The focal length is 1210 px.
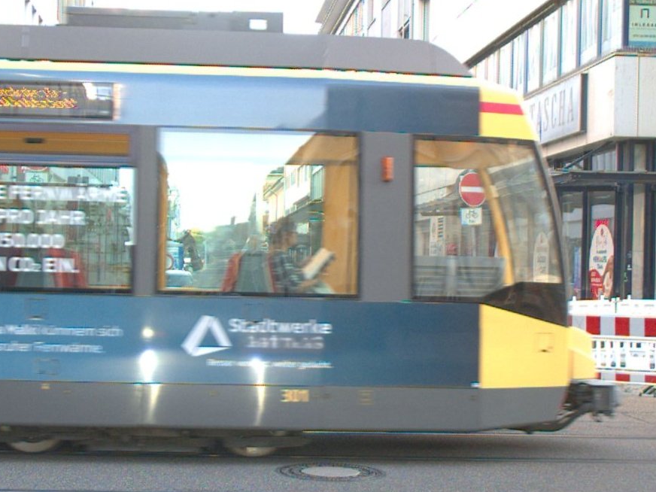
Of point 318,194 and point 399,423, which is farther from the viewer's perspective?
point 318,194

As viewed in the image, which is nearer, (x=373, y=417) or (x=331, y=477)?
(x=331, y=477)

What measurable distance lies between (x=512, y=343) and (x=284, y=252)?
1942mm

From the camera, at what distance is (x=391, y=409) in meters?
9.56

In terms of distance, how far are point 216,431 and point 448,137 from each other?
2917 millimetres

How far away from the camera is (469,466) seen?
31.5 ft

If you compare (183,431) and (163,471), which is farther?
(183,431)

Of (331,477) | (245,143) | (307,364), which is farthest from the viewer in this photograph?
(245,143)

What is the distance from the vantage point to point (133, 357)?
9315mm

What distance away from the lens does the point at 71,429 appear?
9647 mm

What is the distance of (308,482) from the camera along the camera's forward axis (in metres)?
8.66

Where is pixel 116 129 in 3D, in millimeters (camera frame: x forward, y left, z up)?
(9410, 1654, 866)

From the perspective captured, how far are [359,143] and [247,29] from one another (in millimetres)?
2279

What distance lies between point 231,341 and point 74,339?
1218 mm

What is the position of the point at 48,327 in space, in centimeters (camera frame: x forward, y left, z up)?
(926, 216, -60)

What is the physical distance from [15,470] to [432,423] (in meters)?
3.24

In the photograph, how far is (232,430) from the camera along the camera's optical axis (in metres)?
9.67

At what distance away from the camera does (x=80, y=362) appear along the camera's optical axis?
9271 mm

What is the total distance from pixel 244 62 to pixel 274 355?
2.23 m

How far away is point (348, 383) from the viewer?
9498mm

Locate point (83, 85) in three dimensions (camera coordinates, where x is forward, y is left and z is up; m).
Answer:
(9.40, 1.91, 1.20)

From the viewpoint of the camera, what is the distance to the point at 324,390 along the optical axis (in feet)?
31.0

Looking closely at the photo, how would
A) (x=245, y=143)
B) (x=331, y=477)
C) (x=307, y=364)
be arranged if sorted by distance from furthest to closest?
(x=245, y=143)
(x=307, y=364)
(x=331, y=477)
